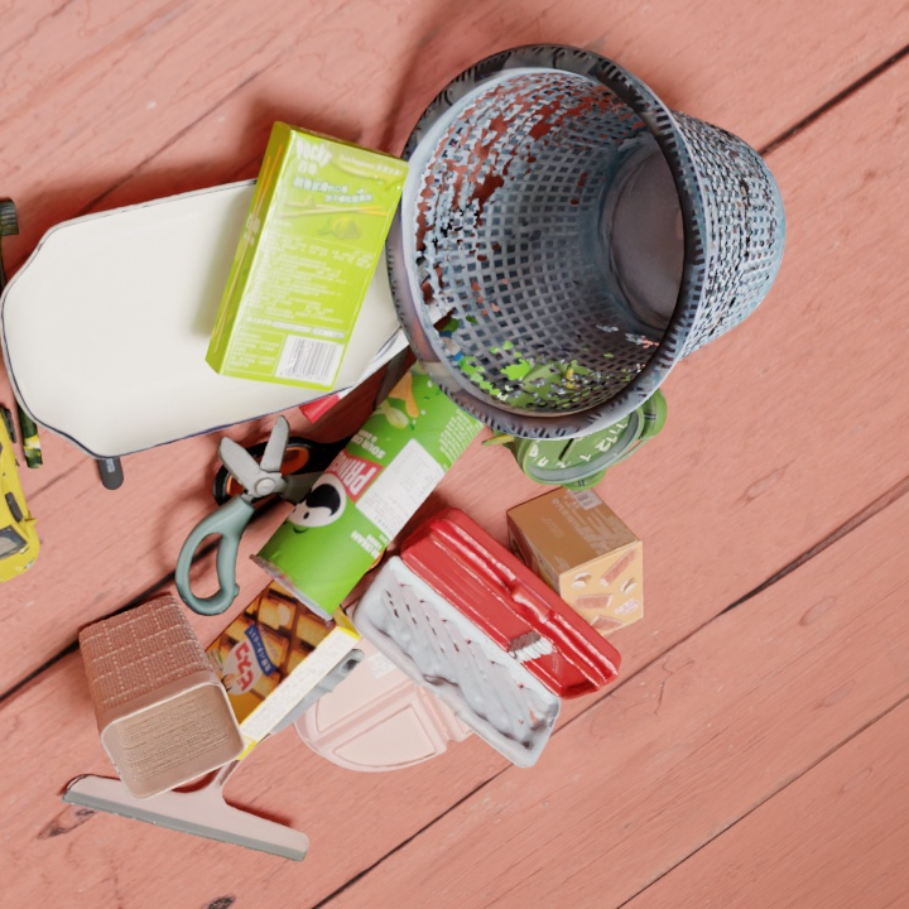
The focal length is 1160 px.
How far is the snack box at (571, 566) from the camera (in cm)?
98.6
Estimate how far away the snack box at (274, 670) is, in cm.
90.2
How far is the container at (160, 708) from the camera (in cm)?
85.5
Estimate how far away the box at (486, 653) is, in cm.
92.5
